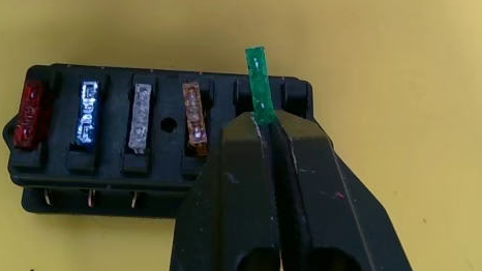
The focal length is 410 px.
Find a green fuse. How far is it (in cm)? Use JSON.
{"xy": [259, 87], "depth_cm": 10.1}
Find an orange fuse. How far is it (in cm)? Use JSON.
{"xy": [196, 117], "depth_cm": 12.1}
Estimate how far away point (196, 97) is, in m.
0.12
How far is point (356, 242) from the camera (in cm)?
6.0
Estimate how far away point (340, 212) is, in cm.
6.4
